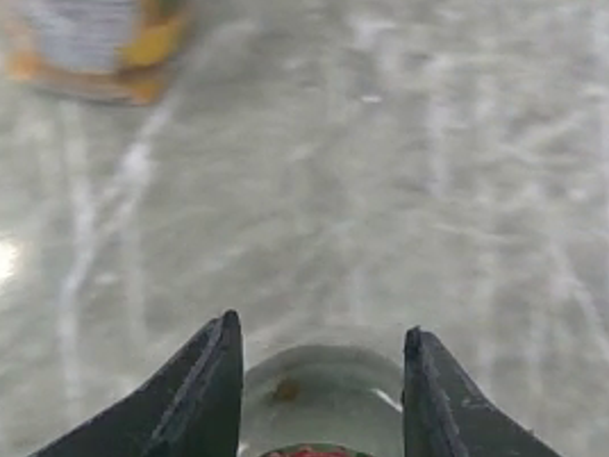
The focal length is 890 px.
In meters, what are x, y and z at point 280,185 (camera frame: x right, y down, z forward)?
(-0.011, -0.021, 0.436)

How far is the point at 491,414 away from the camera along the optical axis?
0.334 feet

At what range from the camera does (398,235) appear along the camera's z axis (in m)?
0.45

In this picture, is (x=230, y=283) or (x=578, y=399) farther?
(x=578, y=399)

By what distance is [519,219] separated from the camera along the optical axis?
46.5cm

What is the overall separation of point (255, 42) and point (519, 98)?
0.476 feet

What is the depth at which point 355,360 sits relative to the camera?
0.43 m

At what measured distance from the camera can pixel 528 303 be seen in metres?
0.46

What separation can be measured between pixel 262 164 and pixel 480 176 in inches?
4.57

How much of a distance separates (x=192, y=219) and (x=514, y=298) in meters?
0.17

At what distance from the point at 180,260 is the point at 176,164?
0.04 meters

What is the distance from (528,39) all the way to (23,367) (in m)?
0.31

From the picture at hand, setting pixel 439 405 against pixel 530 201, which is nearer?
pixel 439 405

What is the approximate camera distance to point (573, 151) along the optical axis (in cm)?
47.9

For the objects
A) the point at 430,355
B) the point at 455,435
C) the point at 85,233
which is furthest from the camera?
the point at 85,233

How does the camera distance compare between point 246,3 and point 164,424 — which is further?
point 246,3

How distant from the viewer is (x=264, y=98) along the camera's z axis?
44.0 cm

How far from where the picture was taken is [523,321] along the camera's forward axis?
18.01 inches

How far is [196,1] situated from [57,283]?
151mm

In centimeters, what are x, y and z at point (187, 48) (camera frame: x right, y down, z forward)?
(-5.6, -8.6, 43.4)

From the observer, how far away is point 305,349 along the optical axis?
1.400 feet

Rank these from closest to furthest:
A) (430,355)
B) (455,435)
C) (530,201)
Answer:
(455,435), (430,355), (530,201)

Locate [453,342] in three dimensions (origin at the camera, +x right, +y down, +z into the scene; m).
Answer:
(0.076, 0.058, 0.446)
